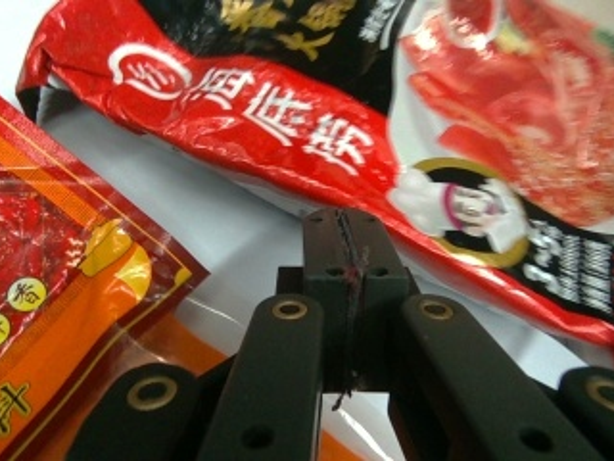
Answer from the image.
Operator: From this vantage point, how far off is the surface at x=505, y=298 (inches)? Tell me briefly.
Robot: The z-distance from the camera to the surface at x=505, y=298 is 4.3 in.
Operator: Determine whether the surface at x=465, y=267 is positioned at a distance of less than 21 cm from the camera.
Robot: Yep.
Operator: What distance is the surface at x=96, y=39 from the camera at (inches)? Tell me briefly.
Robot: The surface at x=96, y=39 is at a depth of 4.8 in.
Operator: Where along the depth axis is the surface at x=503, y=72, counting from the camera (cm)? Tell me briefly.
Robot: In camera coordinates, the surface at x=503, y=72 has a depth of 15.0 cm.
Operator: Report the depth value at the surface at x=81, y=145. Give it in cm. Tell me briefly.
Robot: The estimated depth of the surface at x=81, y=145 from the camera is 13.6 cm.
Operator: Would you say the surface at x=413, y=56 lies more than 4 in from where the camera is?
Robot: Yep.
